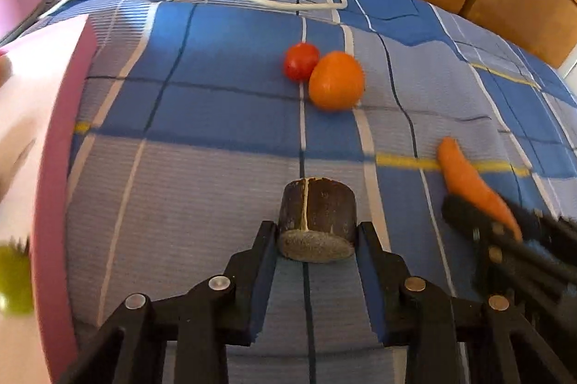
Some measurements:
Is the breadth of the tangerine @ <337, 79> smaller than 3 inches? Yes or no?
Yes.

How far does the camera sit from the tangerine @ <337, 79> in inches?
6.5 inches.

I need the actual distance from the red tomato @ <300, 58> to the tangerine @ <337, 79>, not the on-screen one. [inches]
1.5 inches.

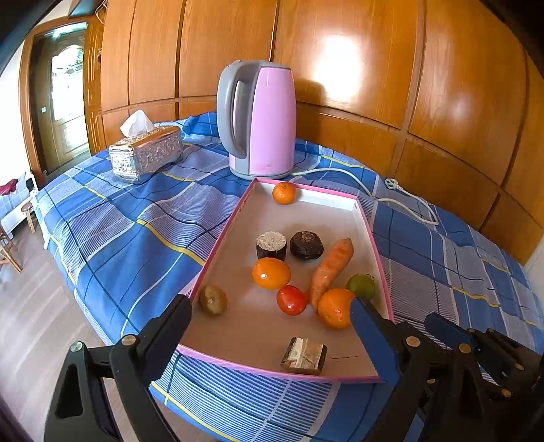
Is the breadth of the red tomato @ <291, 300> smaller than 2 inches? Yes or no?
Yes.

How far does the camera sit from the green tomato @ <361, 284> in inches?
7.7 inches.

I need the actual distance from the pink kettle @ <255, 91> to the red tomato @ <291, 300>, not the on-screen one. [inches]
13.0 inches.

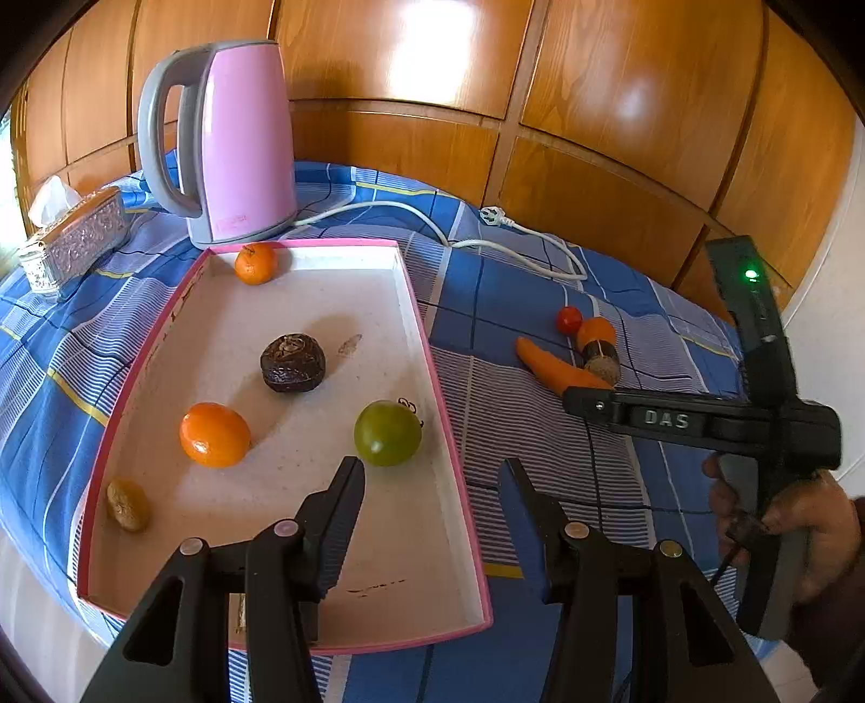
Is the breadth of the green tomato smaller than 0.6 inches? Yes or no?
No.

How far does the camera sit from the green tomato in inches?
6.0 inches.

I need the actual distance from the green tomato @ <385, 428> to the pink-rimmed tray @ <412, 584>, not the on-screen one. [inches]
2.9 inches.

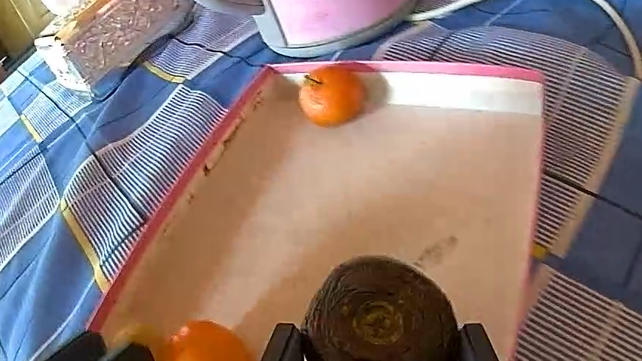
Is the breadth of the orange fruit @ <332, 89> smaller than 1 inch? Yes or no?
No.

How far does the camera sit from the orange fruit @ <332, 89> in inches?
10.2 inches.

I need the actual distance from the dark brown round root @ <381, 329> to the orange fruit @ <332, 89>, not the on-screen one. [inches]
7.3 inches.

